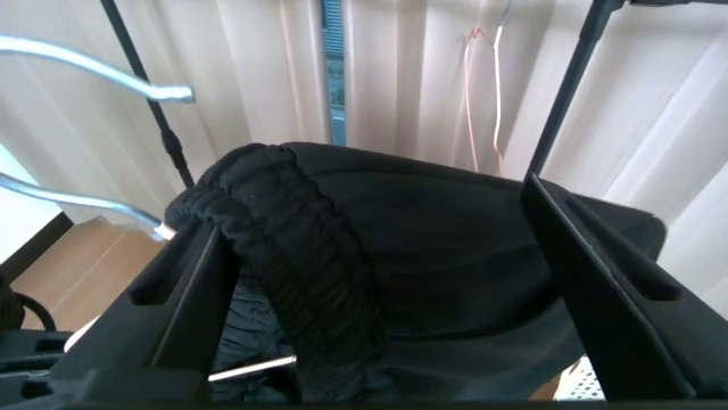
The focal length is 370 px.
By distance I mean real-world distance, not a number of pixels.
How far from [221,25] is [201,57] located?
0.10m

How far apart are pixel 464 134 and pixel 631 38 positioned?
1.080 feet

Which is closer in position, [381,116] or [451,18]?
[451,18]

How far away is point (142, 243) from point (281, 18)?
4.050ft

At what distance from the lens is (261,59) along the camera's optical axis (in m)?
0.75

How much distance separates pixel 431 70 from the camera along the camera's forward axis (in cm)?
70.0

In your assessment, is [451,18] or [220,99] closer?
[451,18]

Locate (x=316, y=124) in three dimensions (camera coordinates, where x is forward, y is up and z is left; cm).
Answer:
(84.9, 18.7, 10.4)

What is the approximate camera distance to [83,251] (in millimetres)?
1472

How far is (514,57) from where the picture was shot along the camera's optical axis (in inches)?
25.05

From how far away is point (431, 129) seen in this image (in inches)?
31.95

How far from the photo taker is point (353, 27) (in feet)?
2.17

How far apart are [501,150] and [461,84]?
0.609 ft

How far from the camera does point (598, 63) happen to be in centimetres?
59.8

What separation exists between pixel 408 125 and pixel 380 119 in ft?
0.21

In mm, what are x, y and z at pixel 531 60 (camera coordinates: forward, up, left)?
(630, 251, -297)

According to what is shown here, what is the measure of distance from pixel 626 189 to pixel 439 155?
16.04 inches

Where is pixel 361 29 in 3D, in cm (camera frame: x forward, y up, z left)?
(66.0, 32.0, 0.1)

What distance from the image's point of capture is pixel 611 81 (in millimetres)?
617

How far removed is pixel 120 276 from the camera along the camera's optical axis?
1398 mm
